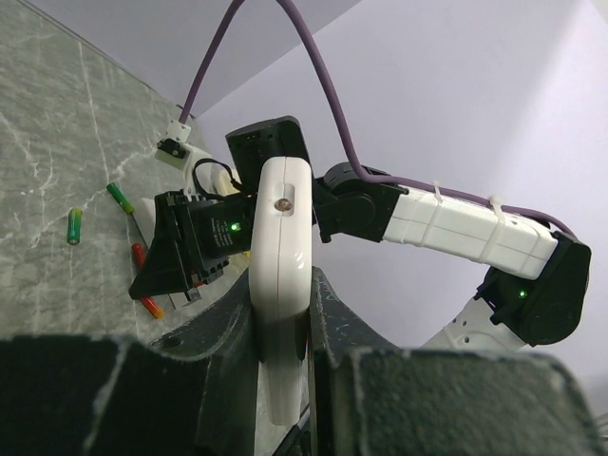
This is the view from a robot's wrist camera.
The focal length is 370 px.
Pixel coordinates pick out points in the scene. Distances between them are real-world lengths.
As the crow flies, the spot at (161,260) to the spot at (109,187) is 6.0 inches.
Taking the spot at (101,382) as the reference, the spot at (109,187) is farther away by 17.1 inches.
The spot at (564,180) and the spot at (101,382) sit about 35.4 inches from each other.
